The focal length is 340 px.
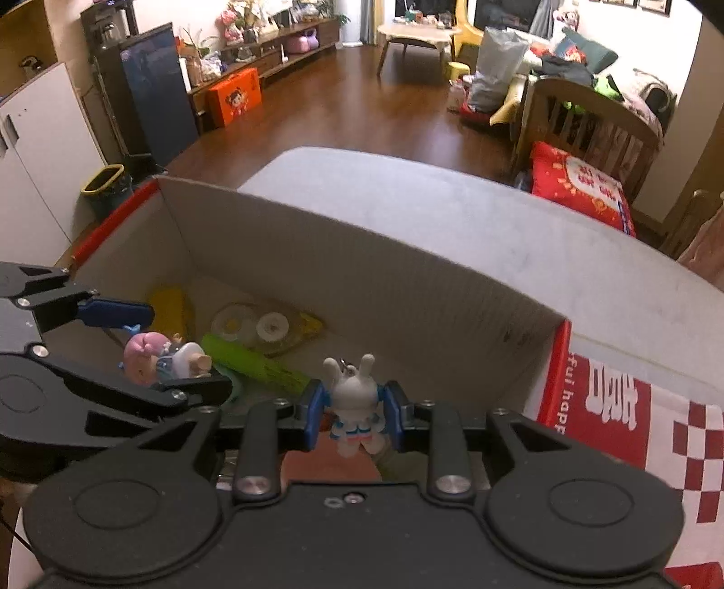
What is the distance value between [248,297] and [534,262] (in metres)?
0.26

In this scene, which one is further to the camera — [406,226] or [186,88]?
[186,88]

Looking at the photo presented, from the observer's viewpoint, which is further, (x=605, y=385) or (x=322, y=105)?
(x=322, y=105)

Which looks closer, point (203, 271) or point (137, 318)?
point (137, 318)

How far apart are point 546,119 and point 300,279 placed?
1.58m

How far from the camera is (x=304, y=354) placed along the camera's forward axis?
0.786 ft

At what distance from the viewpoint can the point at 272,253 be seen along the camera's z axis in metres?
0.21

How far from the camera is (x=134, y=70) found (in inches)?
45.17

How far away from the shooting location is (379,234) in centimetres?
15.9

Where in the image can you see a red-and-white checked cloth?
[642,416]

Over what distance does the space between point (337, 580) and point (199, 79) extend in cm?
250.8

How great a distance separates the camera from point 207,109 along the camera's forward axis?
6.030ft

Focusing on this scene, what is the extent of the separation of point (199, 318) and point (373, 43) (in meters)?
4.62

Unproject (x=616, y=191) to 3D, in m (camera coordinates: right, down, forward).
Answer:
(0.752, -0.343, 0.709)

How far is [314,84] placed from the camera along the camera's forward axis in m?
2.39

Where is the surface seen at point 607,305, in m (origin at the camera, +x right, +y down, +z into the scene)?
(0.249, -0.006, 0.264)

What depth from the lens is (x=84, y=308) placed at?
5.66 inches

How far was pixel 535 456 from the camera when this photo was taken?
0.06 metres
